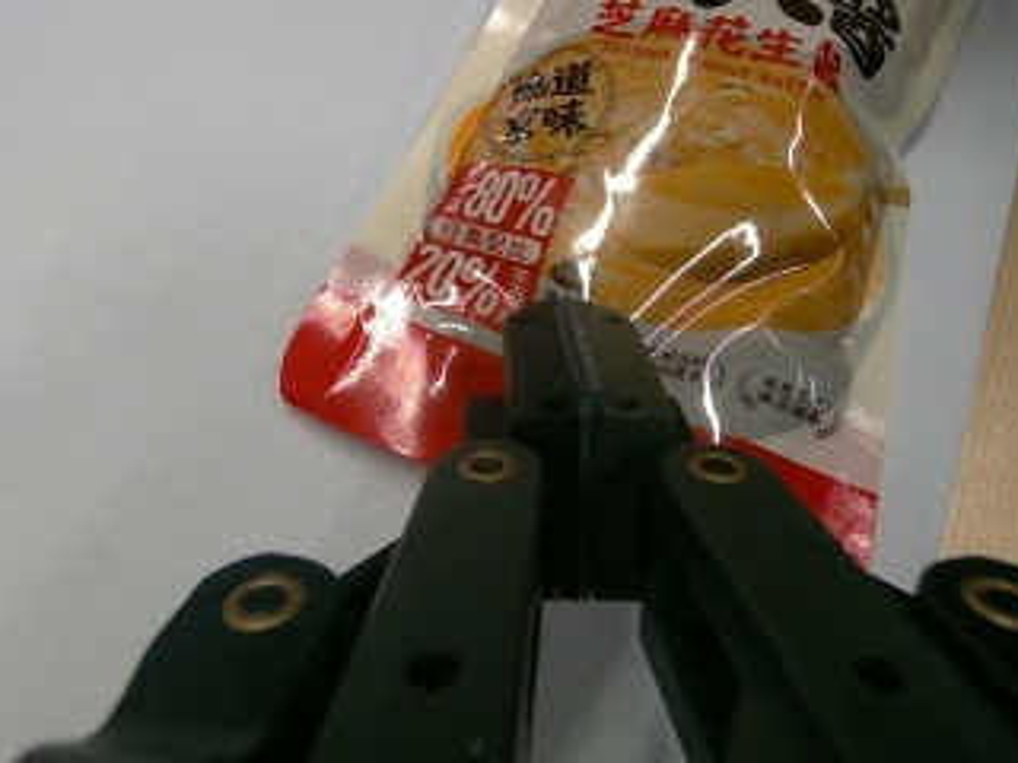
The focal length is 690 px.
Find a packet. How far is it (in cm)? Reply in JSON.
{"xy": [647, 173], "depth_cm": 11.4}
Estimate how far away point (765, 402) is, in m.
0.109
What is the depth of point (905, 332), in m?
0.127
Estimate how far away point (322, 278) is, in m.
0.128
